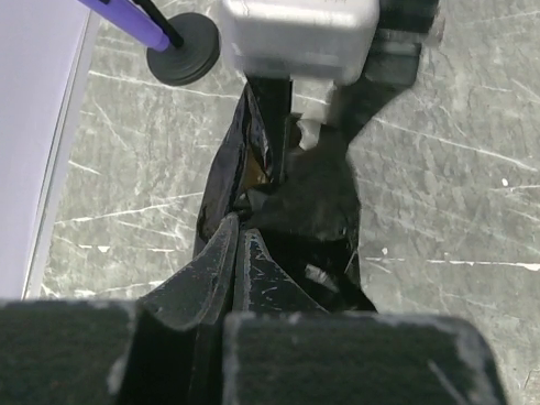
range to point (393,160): 49.1 cm.
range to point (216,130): 56.6 cm.
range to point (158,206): 56.1 cm.
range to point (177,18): 61.7 cm.
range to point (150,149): 58.8 cm.
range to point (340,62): 12.2 cm.
